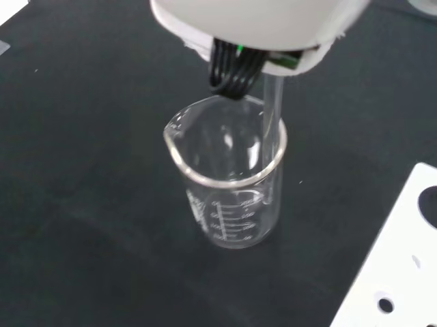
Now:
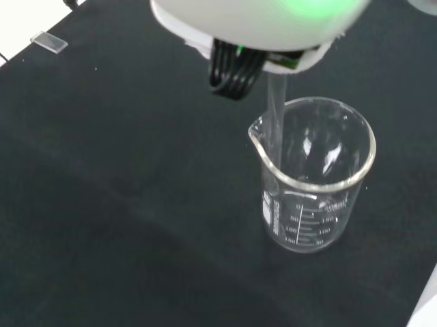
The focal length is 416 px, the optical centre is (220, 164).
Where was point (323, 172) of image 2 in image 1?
[250, 165]
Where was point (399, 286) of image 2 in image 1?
[327, 278]
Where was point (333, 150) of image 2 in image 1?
[253, 144]
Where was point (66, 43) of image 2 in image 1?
[8, 46]
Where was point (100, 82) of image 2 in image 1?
[40, 83]
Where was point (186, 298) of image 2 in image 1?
[115, 300]
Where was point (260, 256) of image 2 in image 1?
[192, 254]
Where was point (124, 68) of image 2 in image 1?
[66, 68]
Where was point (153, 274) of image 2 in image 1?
[83, 277]
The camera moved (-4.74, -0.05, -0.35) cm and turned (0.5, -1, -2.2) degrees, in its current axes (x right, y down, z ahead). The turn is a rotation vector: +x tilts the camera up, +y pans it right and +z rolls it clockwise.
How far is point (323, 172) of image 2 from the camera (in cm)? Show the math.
In image 1: (250, 165)
Lens distortion: small
Corrected for the turn = (250, 165) rotated by (-0.5, 1, 2.2) degrees = (257, 170)
Shift in x = 257 - 323 = -66 px
Pixels from centre = 257 - 220 = 37 px
Depth = (focal length · move right - pixels from centre · move ahead) / shift = (416 · (-4.74) - 37 · (-0.35)) / (-66) = (-1971.84 - (-12.95)) / (-66) = -1958.89 / (-66) = 29.7 cm
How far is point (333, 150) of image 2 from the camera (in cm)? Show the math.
In image 1: (253, 144)
Lens distortion: small
Corrected for the turn = (253, 144) rotated by (-0.5, 1, 2.2) degrees = (261, 149)
Shift in x = 261 - 333 = -72 px
Pixels from centre = 261 - 220 = 41 px
Depth = (focal length · move right - pixels from centre · move ahead) / shift = (416 · (-4.74) - 41 · (-0.35)) / (-72) = (-1971.84 - (-14.35)) / (-72) = -1957.49 / (-72) = 27.2 cm
